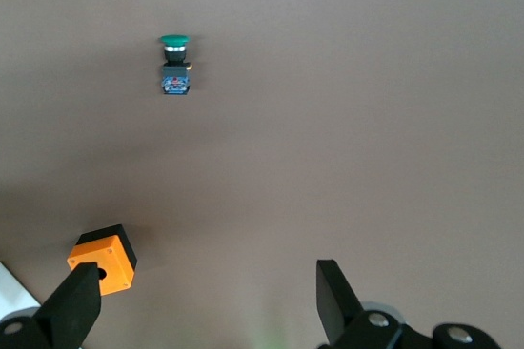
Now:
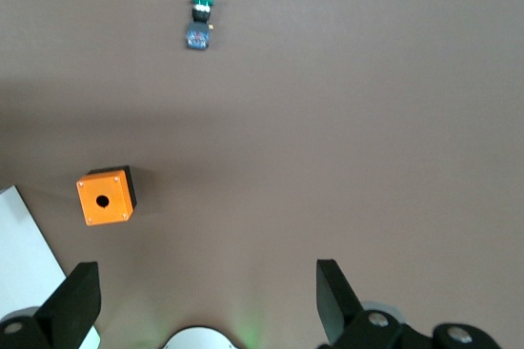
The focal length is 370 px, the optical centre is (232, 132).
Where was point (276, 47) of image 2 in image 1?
[267, 77]
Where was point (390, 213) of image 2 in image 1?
[408, 231]
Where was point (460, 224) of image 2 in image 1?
[483, 232]
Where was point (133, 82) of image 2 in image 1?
[111, 137]
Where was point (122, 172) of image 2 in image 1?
[115, 238]
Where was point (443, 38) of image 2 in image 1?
[454, 42]
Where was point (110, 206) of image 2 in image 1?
[109, 278]
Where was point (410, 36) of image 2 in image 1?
[417, 45]
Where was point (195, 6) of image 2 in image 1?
[167, 47]
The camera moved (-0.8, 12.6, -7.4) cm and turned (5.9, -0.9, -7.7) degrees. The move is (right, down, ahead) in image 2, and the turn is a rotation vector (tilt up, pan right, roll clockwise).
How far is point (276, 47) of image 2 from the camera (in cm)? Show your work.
Match in image 1: (267, 77)
Lens distortion: small
Corrected for the turn = (267, 77) rotated by (-5.9, 0.9, 7.7) degrees = (277, 121)
Parallax in y = 121 - 47 = 74 px
Pixels from centre = 121 - 132 = -11 px
Depth = (focal length * move down - pixels from centre * move ahead) / parallax = (370 * 12.6 - (-11) * (-7.4)) / 74 = (4662 - 81.4) / 74 = 4580.6 / 74 = 61.9 cm
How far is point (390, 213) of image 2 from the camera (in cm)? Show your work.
Match in image 1: (408, 231)
Lens distortion: small
Corrected for the turn = (408, 231) rotated by (-5.9, 0.9, 7.7) degrees = (404, 298)
Parallax in y = 298 - 213 = 85 px
Pixels from centre = 298 - 132 = 166 px
Depth = (focal length * move down - pixels from centre * move ahead) / parallax = (370 * 12.6 - 166 * (-7.4)) / 85 = (4662 - (-1228.4)) / 85 = 5890.4 / 85 = 69.3 cm
